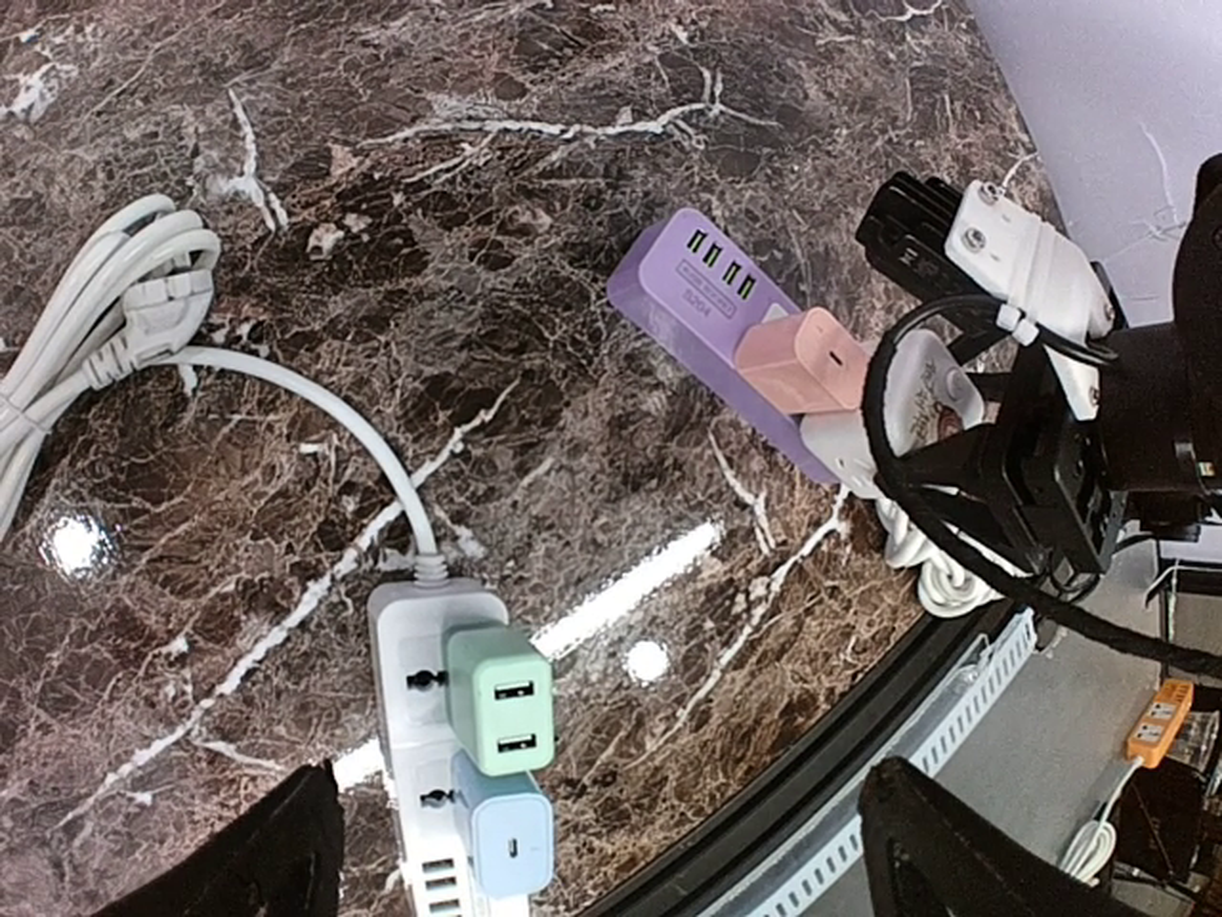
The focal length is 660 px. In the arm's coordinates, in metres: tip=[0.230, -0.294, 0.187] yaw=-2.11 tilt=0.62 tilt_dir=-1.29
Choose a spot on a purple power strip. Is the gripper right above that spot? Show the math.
Purple power strip: pixel (684, 285)
Spot straight below the gripper: (426, 624)
Gap right in the picture ≈ 0.108 m
Gap up in the picture ≈ 0.131 m
Picture right, in the arm's axes = (cos(yaw), sin(yaw)) = (cos(-2.11), sin(-2.11)) = (-0.513, -0.858)
Picture up, in the arm's axes = (-sin(yaw), cos(yaw)) = (0.858, -0.513)
Move = gap right * picture right + gap up * picture up = 0.108 * (-0.513, -0.858) + 0.131 * (0.858, -0.513) = (0.057, -0.160) m
New position = tip + move = (0.230, -0.294) + (0.057, -0.160) = (0.287, -0.454) m
Distance to move = sqrt(0.057^2 + (-0.160)^2) = 0.170 m
Lined up (within 0.02 m)? 0.170 >= 0.02, so no
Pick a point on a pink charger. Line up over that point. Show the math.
Pink charger: pixel (799, 358)
Spot straight below the gripper: (426, 624)
Gap right in the picture ≈ 0.133 m
Gap up in the picture ≈ 0.095 m
Picture right, in the arm's axes = (cos(yaw), sin(yaw)) = (cos(-2.11), sin(-2.11)) = (-0.513, -0.858)
Picture up, in the arm's axes = (-sin(yaw), cos(yaw)) = (0.858, -0.513)
Move = gap right * picture right + gap up * picture up = 0.133 * (-0.513, -0.858) + 0.095 * (0.858, -0.513) = (0.013, -0.163) m
New position = tip + move = (0.230, -0.294) + (0.013, -0.163) = (0.243, -0.457) m
Distance to move = sqrt(0.013^2 + (-0.163)^2) = 0.164 m
Lined up to begin with (within 0.02 m)? 0.164 >= 0.02, so no
